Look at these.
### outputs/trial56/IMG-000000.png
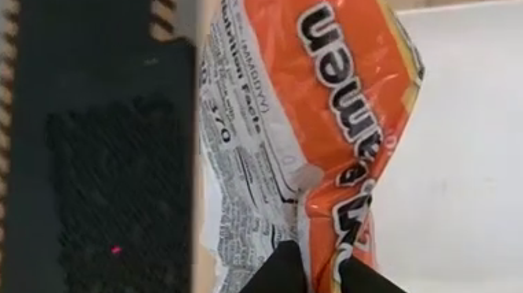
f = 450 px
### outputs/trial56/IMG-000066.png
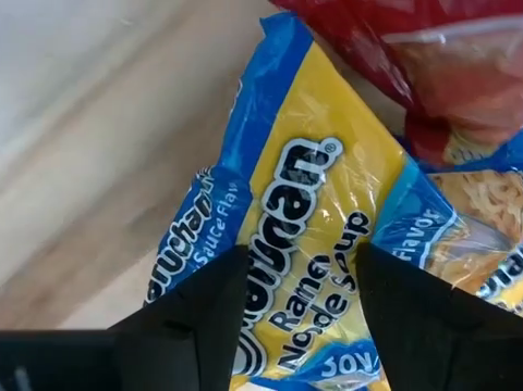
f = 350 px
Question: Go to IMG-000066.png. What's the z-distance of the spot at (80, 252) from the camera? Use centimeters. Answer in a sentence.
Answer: I'd estimate 12.0 cm.

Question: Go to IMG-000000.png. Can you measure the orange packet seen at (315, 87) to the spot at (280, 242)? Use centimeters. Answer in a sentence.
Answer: I get 3.6 cm.

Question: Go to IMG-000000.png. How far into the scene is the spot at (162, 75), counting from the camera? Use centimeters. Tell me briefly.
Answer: Depth: 59.9 cm.

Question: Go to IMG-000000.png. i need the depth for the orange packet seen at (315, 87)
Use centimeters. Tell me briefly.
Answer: 8.4 cm from the camera.

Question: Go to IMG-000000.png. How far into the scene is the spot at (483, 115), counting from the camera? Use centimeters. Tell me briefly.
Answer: Close to 25.9 cm.

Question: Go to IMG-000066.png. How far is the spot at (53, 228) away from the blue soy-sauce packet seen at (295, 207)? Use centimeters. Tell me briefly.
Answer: Around 7.8 cm, point to point.

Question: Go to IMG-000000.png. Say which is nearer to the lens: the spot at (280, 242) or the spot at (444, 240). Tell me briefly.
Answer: Closer: the spot at (280, 242)

